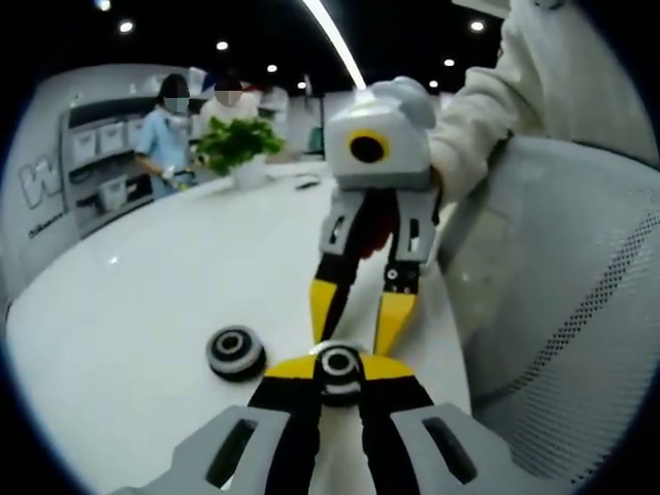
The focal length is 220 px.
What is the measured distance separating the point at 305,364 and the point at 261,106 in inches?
172.56

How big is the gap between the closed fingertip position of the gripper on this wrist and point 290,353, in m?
0.051

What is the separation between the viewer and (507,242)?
0.177 meters

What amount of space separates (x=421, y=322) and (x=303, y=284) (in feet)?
0.407

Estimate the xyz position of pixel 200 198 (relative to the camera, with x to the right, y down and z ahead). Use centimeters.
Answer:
(-52.5, -21.5, 72.6)

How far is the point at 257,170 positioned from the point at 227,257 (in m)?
0.602

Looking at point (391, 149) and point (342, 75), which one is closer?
point (391, 149)

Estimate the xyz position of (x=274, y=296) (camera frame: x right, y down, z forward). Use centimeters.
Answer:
(-5.9, 4.3, 20.9)

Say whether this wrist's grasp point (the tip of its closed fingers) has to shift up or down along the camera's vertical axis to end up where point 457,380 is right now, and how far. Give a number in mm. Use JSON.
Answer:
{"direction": "down", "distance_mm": 30}

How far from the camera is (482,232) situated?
0.734ft

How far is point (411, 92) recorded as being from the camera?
0.362 ft

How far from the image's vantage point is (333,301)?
14.9cm

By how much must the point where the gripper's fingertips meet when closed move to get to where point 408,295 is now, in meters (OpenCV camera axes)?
(0.042, -0.033, 0.011)

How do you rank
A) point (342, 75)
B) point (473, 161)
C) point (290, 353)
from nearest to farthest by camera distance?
point (290, 353)
point (473, 161)
point (342, 75)

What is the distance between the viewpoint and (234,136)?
0.658 m

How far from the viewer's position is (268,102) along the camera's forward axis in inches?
132.25

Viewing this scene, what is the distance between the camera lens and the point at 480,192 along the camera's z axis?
240 mm

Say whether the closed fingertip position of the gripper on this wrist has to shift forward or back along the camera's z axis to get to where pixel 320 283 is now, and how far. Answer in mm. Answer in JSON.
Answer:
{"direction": "forward", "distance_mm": 40}

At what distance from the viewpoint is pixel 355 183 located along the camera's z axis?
0.543ft

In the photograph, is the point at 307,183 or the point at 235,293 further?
the point at 307,183

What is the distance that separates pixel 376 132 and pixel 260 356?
0.544 feet

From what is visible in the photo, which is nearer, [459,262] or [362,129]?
[362,129]

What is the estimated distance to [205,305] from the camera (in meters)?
0.193

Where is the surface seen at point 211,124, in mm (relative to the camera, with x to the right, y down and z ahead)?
(-476, -502, 646)

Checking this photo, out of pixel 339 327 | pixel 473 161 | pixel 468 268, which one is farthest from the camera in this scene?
pixel 468 268

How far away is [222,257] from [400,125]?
0.279 meters

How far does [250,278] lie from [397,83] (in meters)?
0.240
